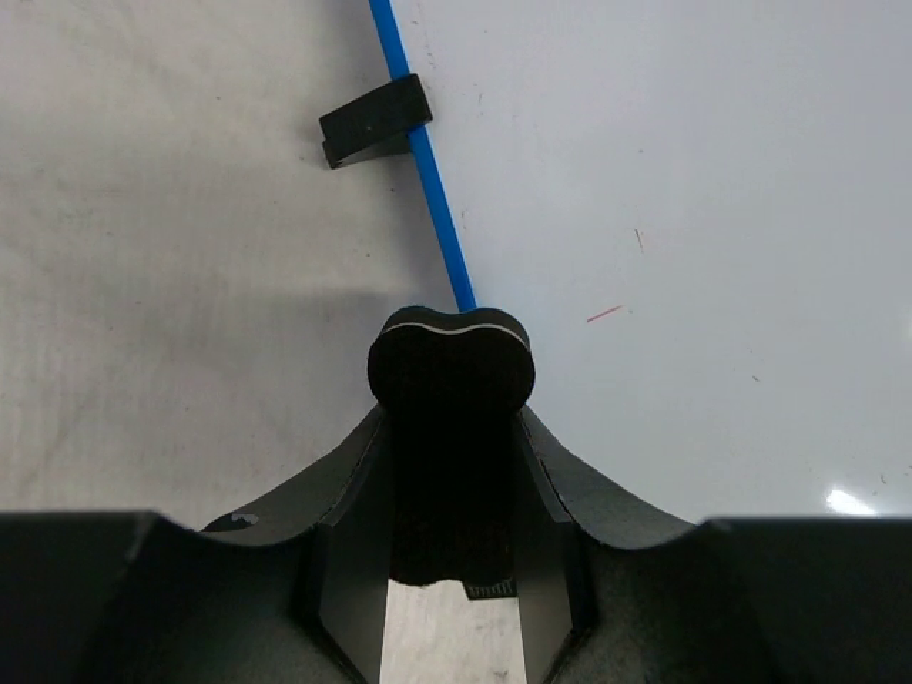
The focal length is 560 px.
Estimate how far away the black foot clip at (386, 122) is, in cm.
15.9
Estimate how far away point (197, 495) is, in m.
0.165
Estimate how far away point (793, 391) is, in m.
0.158
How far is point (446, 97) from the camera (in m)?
0.161
